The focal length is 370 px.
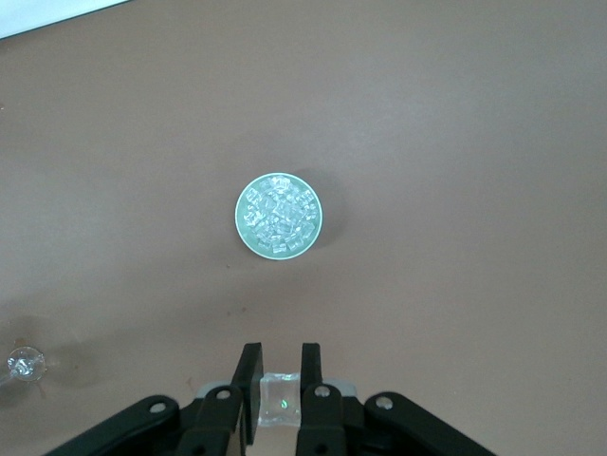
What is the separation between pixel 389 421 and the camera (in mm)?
101

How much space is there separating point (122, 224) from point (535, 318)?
72.6 cm

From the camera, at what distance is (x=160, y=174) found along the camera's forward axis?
615mm

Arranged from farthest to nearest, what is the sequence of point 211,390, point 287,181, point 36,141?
point 36,141, point 287,181, point 211,390

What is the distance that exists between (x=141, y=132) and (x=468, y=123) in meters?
0.533

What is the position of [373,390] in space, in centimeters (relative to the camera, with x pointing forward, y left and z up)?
(65.1, -12.0, -28.7)

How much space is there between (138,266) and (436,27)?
2.059ft

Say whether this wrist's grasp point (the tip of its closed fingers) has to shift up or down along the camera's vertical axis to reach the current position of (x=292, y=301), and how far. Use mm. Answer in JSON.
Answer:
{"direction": "down", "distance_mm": 65}

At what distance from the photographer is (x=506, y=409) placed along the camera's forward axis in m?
0.647

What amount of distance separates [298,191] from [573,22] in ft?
1.621

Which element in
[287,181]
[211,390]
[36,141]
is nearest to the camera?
[211,390]

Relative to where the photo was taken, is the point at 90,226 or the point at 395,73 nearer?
the point at 395,73

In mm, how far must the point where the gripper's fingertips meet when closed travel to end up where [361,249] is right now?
467

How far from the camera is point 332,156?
600 mm

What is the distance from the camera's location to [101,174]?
0.618 m

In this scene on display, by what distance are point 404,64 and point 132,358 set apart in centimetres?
68.8

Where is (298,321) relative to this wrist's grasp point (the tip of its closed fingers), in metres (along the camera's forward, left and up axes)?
(0.475, 0.002, -0.100)

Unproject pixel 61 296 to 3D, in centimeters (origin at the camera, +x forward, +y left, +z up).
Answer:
(65.0, 43.7, -12.0)

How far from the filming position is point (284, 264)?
627 millimetres

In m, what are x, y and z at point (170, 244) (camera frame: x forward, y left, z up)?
(0.630, 0.233, -0.026)

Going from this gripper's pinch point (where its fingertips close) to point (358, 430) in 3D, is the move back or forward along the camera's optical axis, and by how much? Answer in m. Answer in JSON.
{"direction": "back", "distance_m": 0.057}

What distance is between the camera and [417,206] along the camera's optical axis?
0.605 meters

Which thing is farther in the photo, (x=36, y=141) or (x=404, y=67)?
(x=36, y=141)

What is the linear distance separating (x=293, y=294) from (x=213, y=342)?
168 mm

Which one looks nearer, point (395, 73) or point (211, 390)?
point (211, 390)

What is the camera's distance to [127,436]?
0.316 ft

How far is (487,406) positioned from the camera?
648mm
